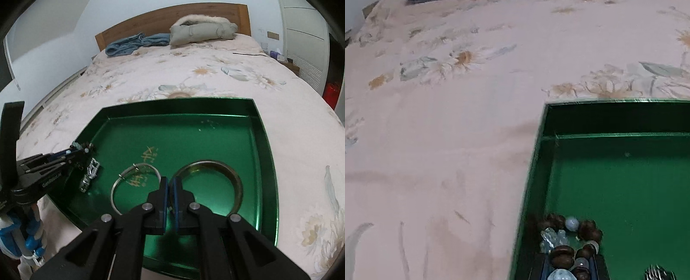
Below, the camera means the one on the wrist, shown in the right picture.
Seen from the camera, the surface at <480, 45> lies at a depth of 0.447 m.
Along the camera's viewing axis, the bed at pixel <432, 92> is 0.340 m out.
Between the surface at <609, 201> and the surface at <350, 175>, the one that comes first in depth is the surface at <609, 201>.
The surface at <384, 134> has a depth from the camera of 0.290 m.
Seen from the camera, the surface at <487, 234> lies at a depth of 0.153 m.
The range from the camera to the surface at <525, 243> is 0.123 m.
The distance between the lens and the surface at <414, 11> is 1.054 m.
